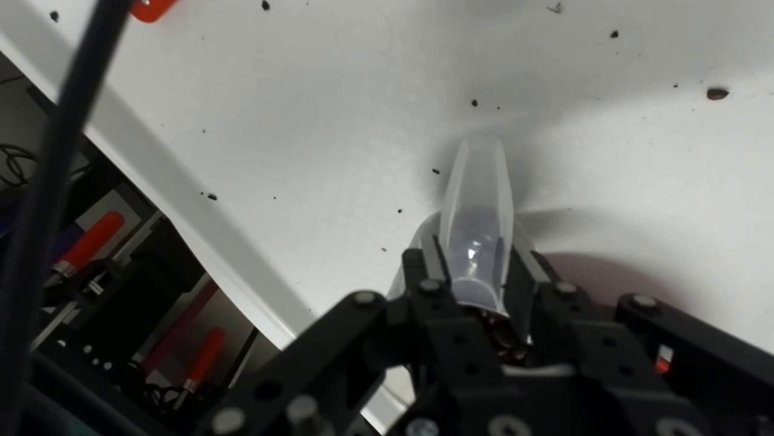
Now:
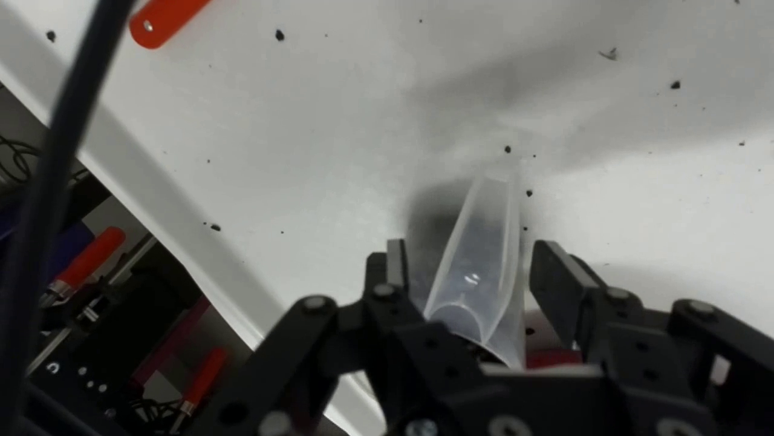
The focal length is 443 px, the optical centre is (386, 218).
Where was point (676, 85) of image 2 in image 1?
[615, 34]
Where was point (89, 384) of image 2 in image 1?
[95, 361]
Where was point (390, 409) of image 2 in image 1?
on the gripper
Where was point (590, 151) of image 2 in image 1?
[547, 101]
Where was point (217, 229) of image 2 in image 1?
[214, 198]
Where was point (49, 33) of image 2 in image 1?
[53, 13]
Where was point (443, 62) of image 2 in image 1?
[413, 24]
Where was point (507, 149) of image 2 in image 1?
[474, 103]
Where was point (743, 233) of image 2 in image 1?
[685, 170]
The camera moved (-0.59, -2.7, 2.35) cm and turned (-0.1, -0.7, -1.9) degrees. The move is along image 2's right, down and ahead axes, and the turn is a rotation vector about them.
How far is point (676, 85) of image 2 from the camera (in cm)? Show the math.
Match in image 1: (615, 34)
Lens distortion: small
Without the rotation = (615, 34) rotated by (0.1, 0.7, 1.9) degrees = (628, 40)
Disparity in x = 628 − 676 = -48 px
Pixels from centre = 628 − 386 = 242 px
Depth = (focal length × move right − pixels from centre × move ahead) ÷ disparity = (443 × (-0.59) − 242 × 2.35) ÷ (-48) = (-261.37 − 568.7) ÷ (-48) = -830.07 ÷ (-48) = 17.3 cm
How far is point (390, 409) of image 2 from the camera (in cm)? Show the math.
Match in image 1: it moves with the camera, so can't triangulate
Depth ≈ 11.2 cm
